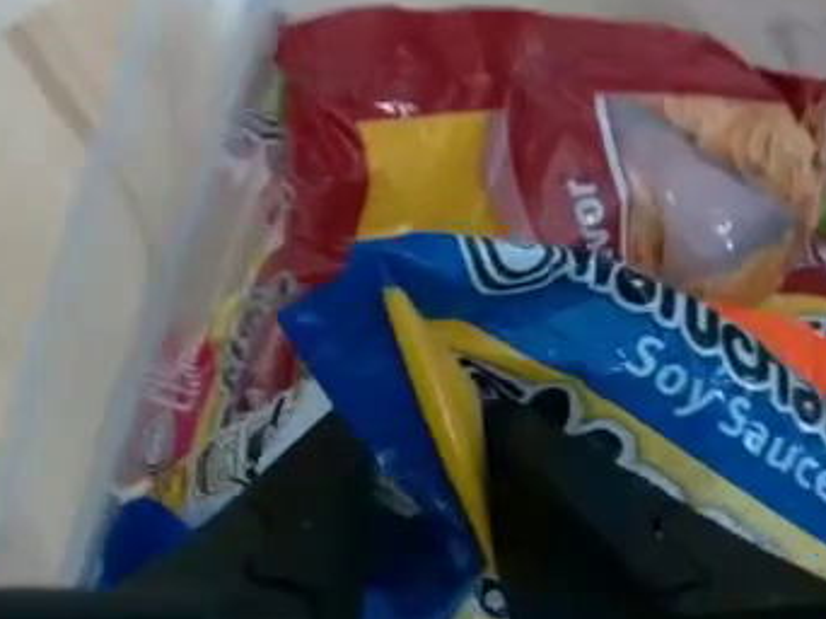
The photo places the blue noodle packet seen at x=718, y=426 at a depth of 11 centimeters.
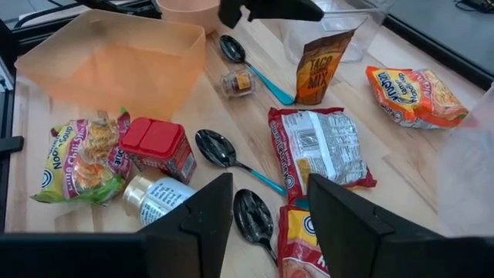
The photo places the brown taco mix packet seen at x=318, y=68 at a depth of 36 centimeters.
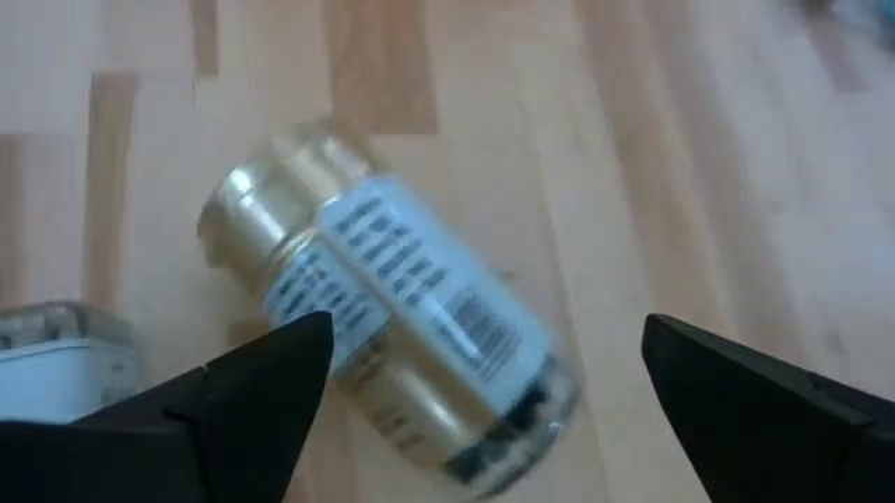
The photo places the white label seen at x=381, y=320 at a depth of 12 centimeters.
